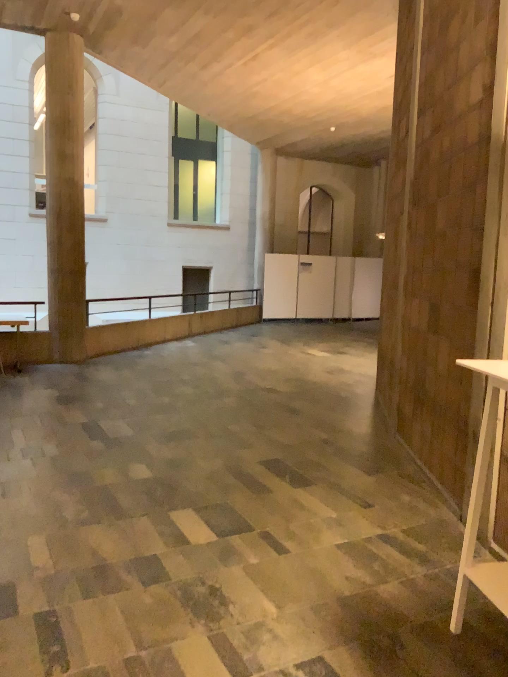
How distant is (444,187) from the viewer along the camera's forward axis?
4.02m

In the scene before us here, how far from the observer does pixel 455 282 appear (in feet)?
12.3

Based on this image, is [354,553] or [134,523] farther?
[134,523]

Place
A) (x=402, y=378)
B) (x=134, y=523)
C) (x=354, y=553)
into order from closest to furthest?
1. (x=354, y=553)
2. (x=134, y=523)
3. (x=402, y=378)

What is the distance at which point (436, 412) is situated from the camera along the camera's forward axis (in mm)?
4004

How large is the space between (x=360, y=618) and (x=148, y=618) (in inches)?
36.6

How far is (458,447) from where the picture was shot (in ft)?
11.6

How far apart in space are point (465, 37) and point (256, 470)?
10.9ft

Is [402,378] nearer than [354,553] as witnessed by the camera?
No

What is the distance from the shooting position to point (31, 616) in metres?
2.45

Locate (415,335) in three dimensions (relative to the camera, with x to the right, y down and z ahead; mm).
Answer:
(1318, -5, 4656)

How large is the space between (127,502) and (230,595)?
48.1 inches

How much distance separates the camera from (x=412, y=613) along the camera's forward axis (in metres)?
2.56

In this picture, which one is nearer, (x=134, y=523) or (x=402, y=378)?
(x=134, y=523)

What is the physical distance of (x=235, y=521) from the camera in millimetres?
3443

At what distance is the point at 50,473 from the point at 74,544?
1132mm

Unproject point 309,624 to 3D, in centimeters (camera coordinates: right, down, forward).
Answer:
(24, 125, 246)

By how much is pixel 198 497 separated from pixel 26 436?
197cm

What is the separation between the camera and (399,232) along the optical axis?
4977mm

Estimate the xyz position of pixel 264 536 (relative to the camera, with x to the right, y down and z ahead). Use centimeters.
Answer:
(5, 115, 326)

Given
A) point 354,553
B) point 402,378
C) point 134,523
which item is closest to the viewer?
point 354,553

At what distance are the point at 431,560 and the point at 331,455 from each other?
5.45 ft

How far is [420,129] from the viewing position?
4582 millimetres
